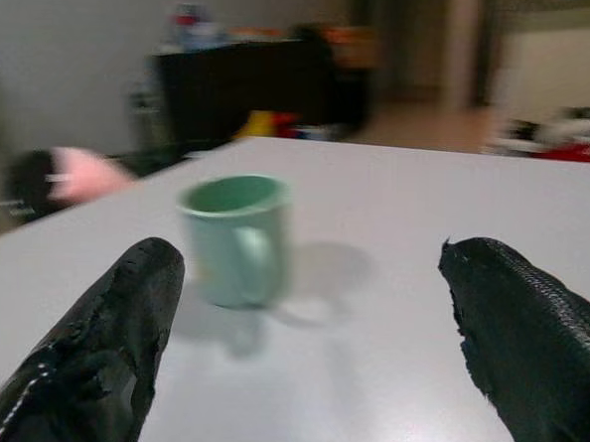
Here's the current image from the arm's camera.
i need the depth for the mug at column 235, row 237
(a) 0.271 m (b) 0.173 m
(a)
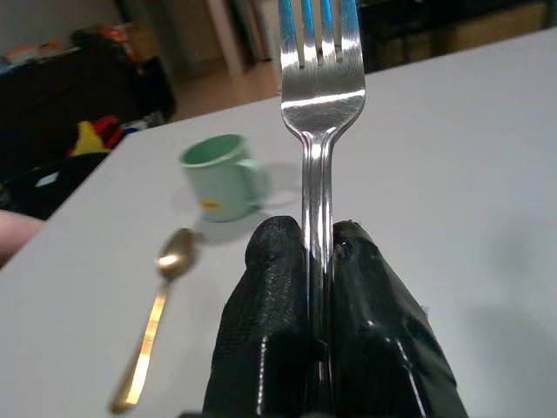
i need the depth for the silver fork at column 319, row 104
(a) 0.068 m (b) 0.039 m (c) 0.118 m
(c)
